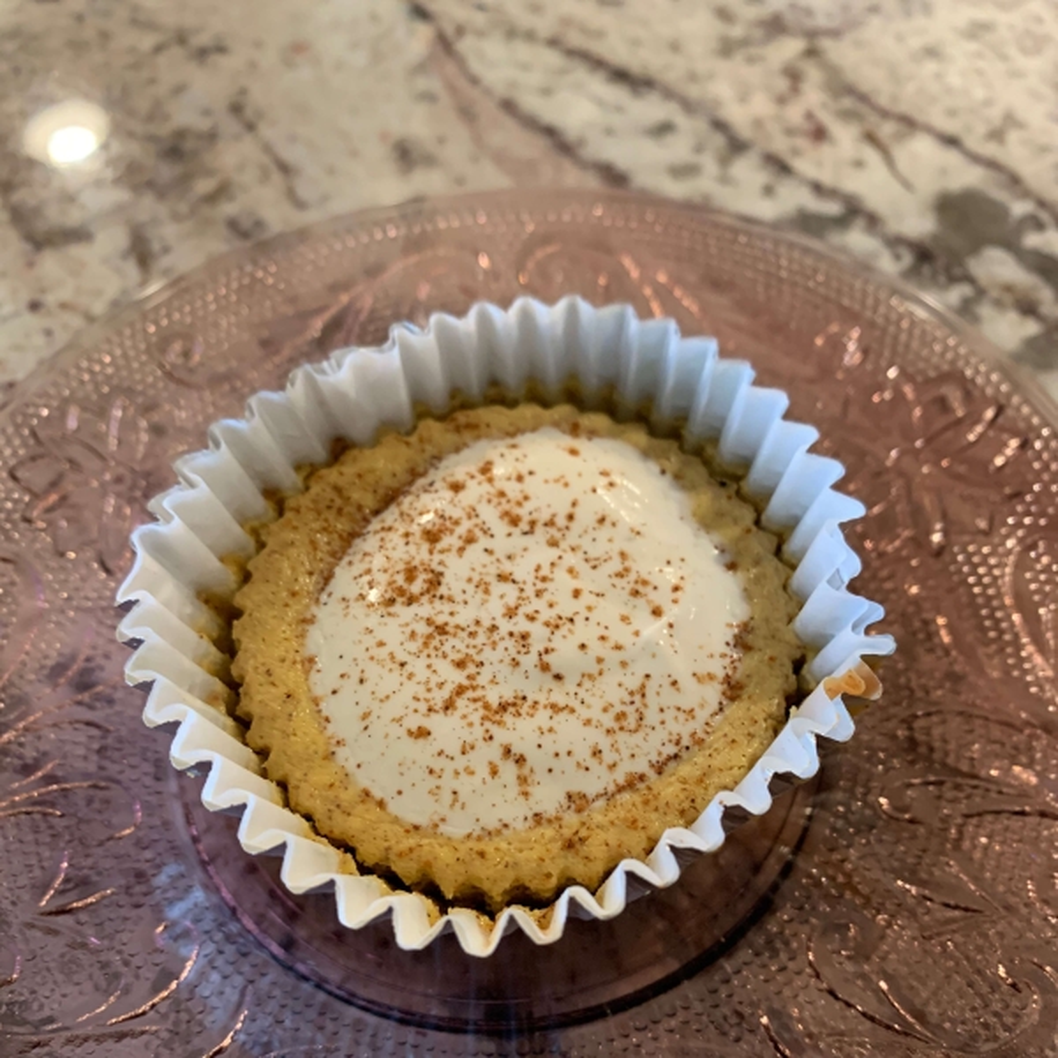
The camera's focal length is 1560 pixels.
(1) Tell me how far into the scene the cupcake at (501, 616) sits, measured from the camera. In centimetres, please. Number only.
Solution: 14.1
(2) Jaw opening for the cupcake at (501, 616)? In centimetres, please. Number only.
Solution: 6.7
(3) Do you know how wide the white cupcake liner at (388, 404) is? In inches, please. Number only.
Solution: 2.7
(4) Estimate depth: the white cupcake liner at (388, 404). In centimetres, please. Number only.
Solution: 15.5
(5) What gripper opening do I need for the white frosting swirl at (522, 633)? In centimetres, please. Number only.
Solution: 3.8
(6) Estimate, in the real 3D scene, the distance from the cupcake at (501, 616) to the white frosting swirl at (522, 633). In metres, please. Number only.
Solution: 0.003
